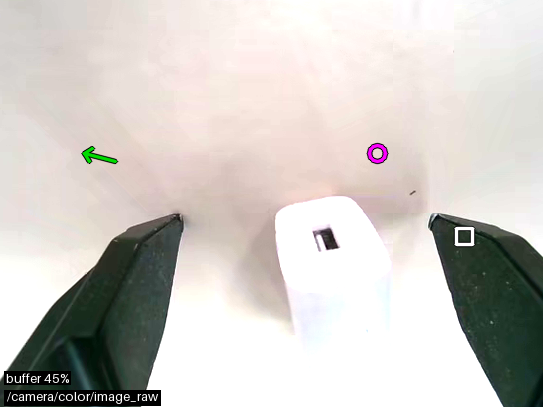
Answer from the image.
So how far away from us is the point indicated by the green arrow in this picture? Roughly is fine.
About 90 millimeters.
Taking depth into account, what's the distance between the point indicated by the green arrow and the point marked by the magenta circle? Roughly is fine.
72 millimeters
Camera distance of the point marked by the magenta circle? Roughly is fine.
95 millimeters.
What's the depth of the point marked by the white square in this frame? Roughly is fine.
It's 86 millimeters away.
